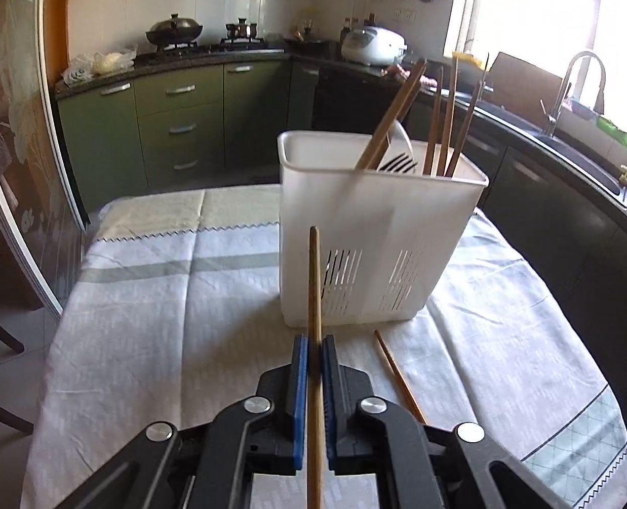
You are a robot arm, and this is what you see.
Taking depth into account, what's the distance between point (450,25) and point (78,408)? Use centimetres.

188.4 centimetres

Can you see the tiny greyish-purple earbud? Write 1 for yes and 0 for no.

0

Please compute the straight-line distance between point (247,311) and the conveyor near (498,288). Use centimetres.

Not in frame

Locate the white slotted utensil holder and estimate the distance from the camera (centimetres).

(381,241), 21.1 centimetres

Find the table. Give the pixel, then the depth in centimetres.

(138,317), 26.1 centimetres

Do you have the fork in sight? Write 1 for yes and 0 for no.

1

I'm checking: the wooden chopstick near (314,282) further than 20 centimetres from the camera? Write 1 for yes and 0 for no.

0

